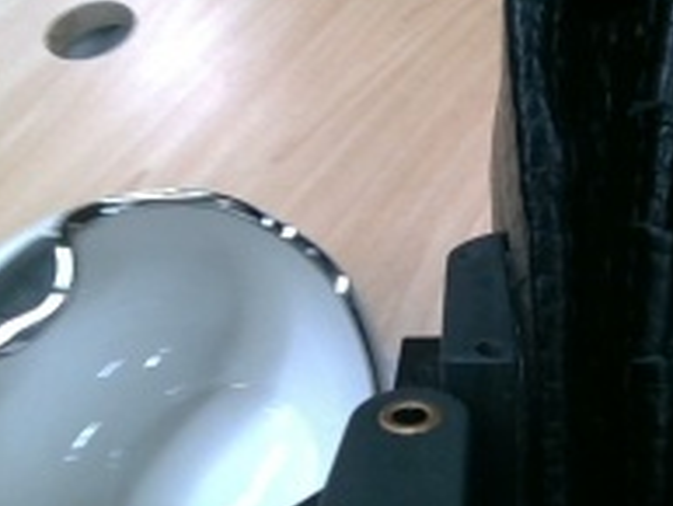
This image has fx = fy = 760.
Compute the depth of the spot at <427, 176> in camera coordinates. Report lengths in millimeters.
355 mm

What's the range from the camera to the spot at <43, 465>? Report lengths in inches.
10.0 in

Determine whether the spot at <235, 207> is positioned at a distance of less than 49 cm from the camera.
Yes

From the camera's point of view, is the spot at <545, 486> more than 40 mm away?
Yes

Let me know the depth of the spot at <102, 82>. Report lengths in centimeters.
42.9 cm

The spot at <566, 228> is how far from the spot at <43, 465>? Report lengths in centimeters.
22.1 cm

